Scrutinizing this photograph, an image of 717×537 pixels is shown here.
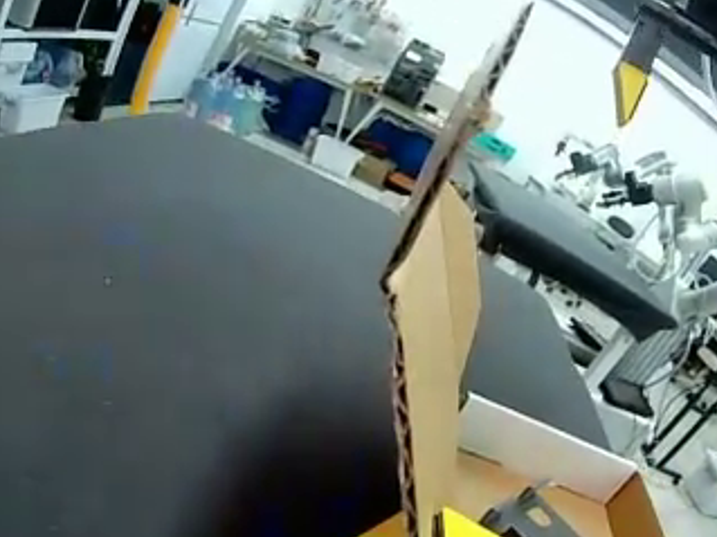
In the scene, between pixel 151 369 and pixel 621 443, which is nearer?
pixel 151 369

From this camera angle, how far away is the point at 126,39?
3.146 metres

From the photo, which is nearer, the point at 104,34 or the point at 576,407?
the point at 576,407

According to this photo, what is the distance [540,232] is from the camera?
4.248 feet

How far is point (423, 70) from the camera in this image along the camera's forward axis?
412.6cm

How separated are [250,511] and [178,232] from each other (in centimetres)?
25.6

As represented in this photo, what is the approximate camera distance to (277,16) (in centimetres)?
454.8

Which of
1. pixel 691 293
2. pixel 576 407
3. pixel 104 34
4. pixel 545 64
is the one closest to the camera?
pixel 576 407

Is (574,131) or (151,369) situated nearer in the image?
(151,369)

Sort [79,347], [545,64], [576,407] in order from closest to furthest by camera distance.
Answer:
[79,347], [576,407], [545,64]

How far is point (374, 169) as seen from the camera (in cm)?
421.5

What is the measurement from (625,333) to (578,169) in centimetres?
91.8

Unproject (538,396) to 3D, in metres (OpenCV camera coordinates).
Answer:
(0.158, 0.112, 0.387)

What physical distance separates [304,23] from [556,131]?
280.8 cm

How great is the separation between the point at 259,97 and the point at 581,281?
3195 mm

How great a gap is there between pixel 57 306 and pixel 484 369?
32.8cm

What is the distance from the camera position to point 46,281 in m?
0.250

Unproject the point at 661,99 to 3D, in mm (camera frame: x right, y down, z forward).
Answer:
(3104, -1952, 4103)

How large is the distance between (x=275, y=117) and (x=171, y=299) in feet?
14.539

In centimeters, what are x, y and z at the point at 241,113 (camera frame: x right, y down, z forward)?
(-96.4, -126.6, 363.8)

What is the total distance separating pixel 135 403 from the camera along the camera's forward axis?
0.207 metres

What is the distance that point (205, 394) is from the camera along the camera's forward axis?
23.3cm

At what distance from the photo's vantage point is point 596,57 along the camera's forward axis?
13.371 feet
